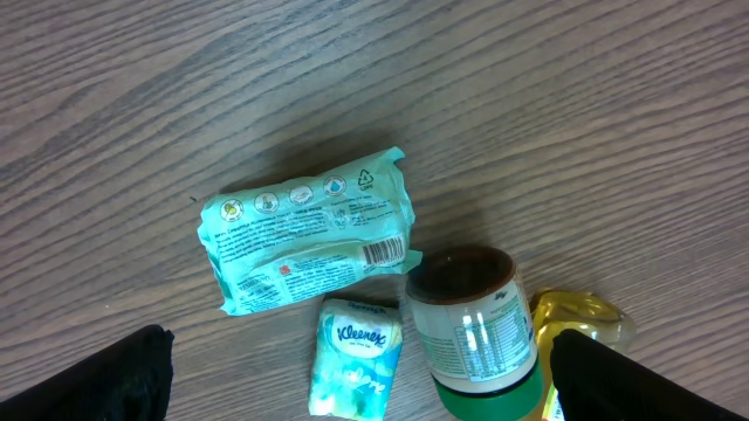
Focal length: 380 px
The gap from the gripper tips to the teal packet located at <306, 234> is around 5.1 in.
The TCP must translate sideways to align with the green-lidded jar located at <466, 294>, by 1.9 in to the right.
In the plane at right angles to the fingers, the tool must move to align with the green lid located at <523, 402> by 3.3 in to the right and 4.5 in down.
The fingertips would draw even with the green-lidded jar located at <466, 294> after a forward move of 3.5 in.
Measured at the fingertips, my distance to the teal wipes pack located at <359, 337> is 5.6 in.
The fingertips would draw even with the green lid located at <523, 402> after a forward move of 3.0 in.
